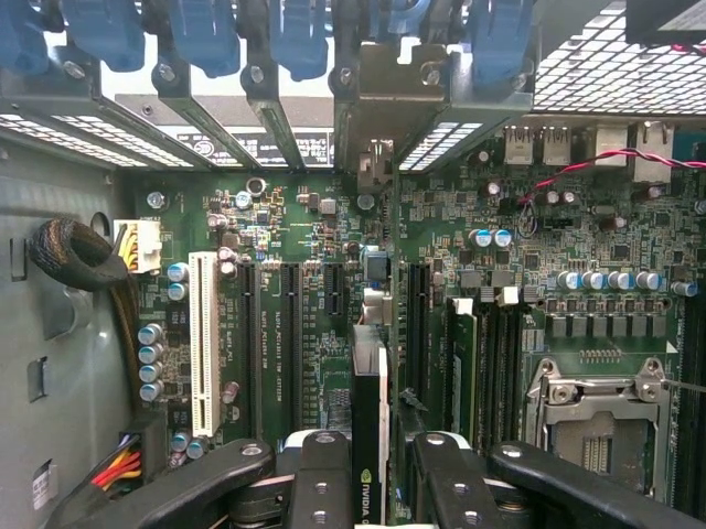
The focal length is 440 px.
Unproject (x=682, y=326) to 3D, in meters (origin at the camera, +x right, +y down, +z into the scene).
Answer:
(0.170, 0.029, 0.221)

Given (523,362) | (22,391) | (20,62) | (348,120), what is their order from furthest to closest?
(523,362) > (22,391) > (348,120) > (20,62)

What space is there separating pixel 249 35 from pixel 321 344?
149mm

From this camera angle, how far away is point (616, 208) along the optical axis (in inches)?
8.47

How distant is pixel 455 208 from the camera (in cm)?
21.2

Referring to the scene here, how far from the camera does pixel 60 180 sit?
0.161 metres

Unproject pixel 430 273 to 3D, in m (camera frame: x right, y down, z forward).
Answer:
(0.039, 0.002, 0.213)

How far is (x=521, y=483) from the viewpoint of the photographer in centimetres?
9.2

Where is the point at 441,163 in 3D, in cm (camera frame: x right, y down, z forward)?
(3.7, -4.4, 18.0)

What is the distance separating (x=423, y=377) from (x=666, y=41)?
0.164m

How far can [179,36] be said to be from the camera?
86mm

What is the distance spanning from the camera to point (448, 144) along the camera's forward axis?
0.145m

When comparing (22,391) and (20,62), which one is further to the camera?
(22,391)

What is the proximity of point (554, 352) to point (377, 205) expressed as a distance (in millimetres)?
116

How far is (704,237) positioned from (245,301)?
0.233m

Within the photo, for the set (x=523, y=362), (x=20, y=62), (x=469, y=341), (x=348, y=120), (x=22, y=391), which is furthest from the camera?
(x=523, y=362)

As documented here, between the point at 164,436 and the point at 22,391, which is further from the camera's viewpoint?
the point at 164,436

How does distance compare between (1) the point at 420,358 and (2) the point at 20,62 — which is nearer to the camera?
(2) the point at 20,62

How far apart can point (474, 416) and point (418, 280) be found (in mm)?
71

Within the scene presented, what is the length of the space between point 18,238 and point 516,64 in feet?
0.514

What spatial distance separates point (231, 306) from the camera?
210mm

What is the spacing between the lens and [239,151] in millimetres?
170

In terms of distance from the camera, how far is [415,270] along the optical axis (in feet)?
0.689
